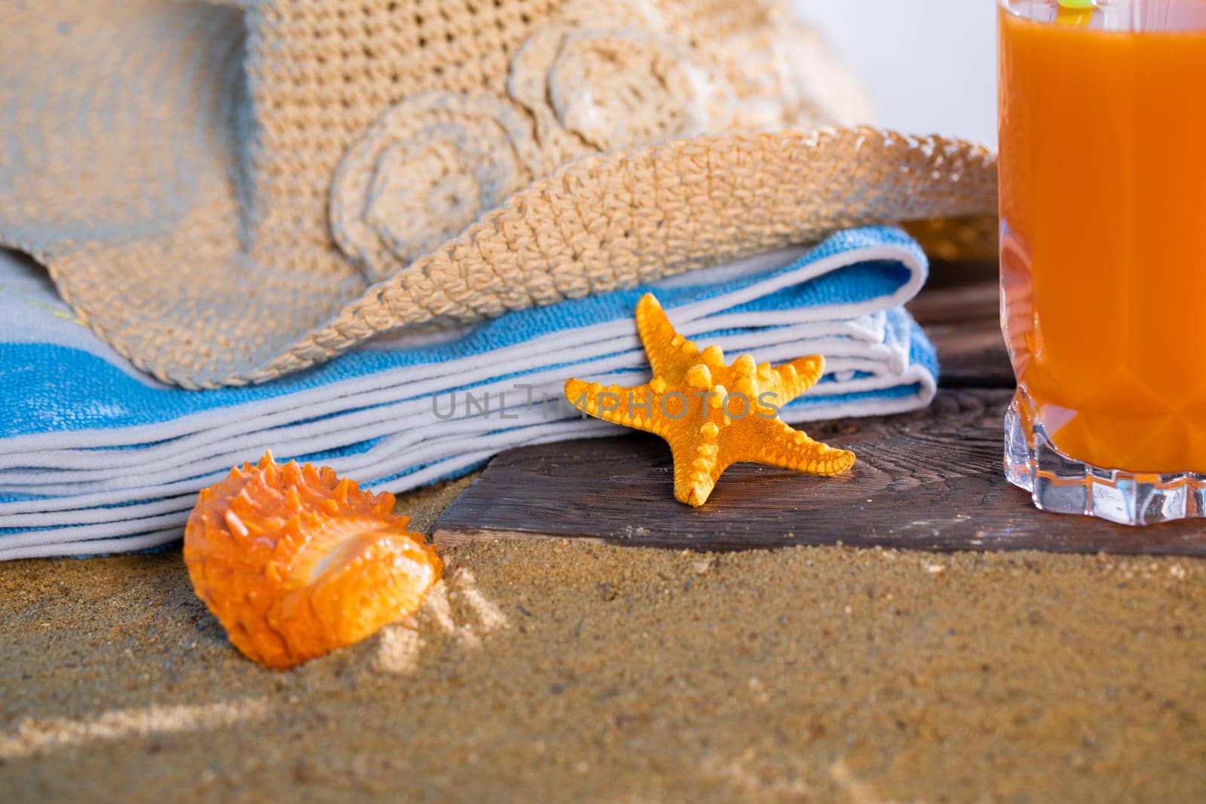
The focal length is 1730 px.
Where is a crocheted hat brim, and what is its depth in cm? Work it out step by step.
Pixel: (512, 251)
Opposite edges: (92, 323), (989, 157)
Apparent size = √((989 − 92)² + (323 − 157)²) = 912 px
Real size ≈ 24.0 cm
Distance from the camera = focal length × real size ÷ apparent size = 1730 × 24.0 ÷ 912 = 45.5 cm
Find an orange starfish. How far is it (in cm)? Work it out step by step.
Pixel: (711, 409)
Opposite edges: (566, 382), (853, 454)
Apparent size = √((853 − 566)² + (454 − 382)²) = 296 px
Real size ≈ 7.2 cm
Distance from the camera = focal length × real size ÷ apparent size = 1730 × 7.2 ÷ 296 = 42.1 cm
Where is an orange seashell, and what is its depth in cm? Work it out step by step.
Pixel: (303, 560)
Opposite edges: (185, 542), (433, 582)
Apparent size = √((433 − 185)² + (582 − 542)²) = 251 px
Real size ≈ 5.6 cm
Distance from the camera = focal length × real size ÷ apparent size = 1730 × 5.6 ÷ 251 = 38.6 cm
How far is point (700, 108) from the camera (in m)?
0.480
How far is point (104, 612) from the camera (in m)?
0.422
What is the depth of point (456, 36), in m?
0.472
